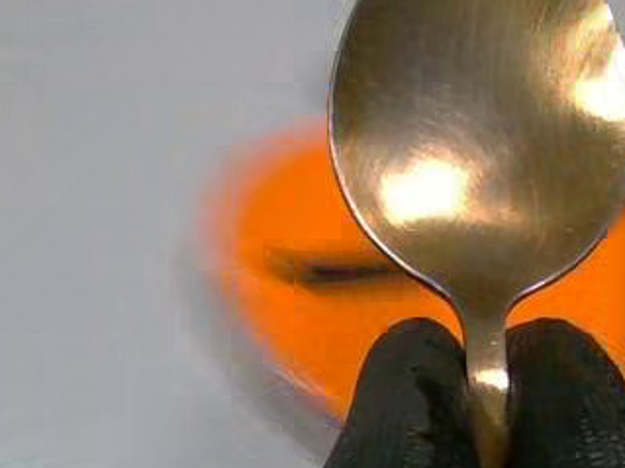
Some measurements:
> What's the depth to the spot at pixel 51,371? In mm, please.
Around 254 millimeters
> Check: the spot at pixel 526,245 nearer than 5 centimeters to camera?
No
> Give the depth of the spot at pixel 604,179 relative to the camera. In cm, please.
Around 10.9 centimeters
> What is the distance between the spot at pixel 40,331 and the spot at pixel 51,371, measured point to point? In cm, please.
Around 1.9 centimeters
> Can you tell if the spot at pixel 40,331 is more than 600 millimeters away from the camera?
No
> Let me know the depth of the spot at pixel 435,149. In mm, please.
Around 112 millimeters
